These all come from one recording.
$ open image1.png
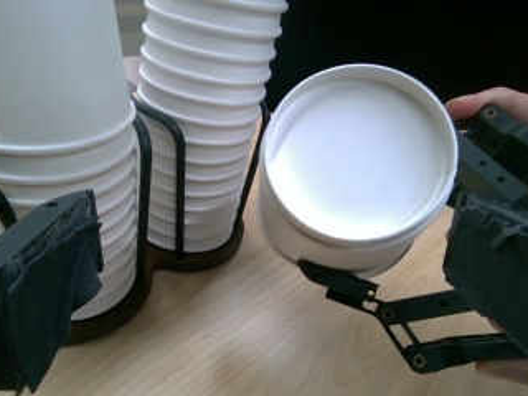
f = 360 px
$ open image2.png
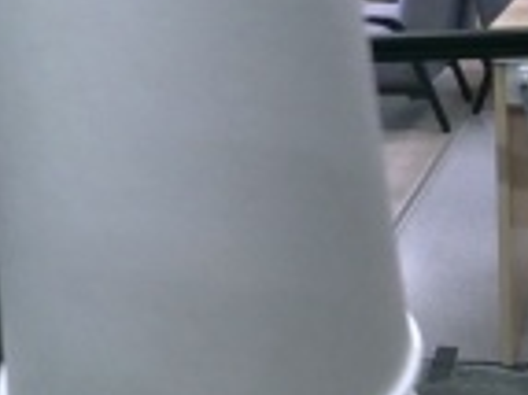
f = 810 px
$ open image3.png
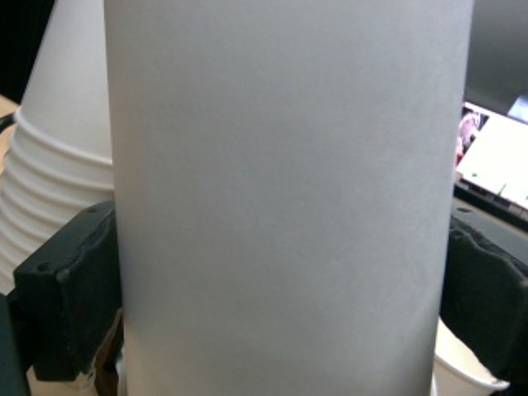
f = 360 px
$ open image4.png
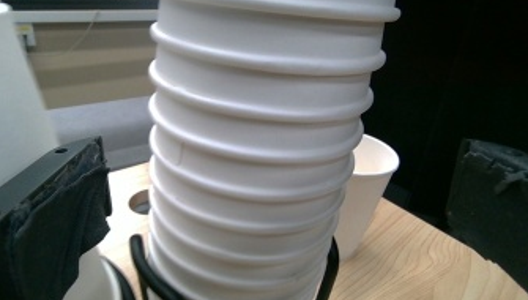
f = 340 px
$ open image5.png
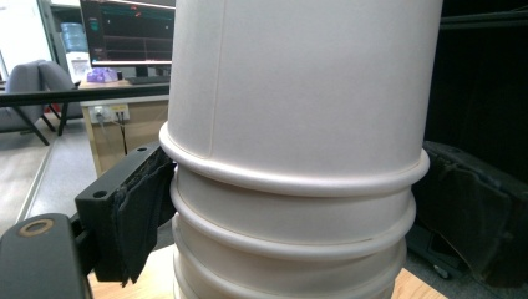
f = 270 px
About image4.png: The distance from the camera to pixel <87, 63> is one hundred thirty-nine centimetres.
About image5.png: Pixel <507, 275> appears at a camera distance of seven centimetres.
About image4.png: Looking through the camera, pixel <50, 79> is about one hundred thirty-two centimetres away.
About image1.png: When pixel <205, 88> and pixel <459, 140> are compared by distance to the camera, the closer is pixel <459, 140>.
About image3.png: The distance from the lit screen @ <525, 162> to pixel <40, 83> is two hundred eight centimetres.
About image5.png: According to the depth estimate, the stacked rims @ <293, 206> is five centimetres from the camera.
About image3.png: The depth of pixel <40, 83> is eighteen centimetres.
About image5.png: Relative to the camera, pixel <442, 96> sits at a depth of ninety-four centimetres.
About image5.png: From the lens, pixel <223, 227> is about six centimetres away.
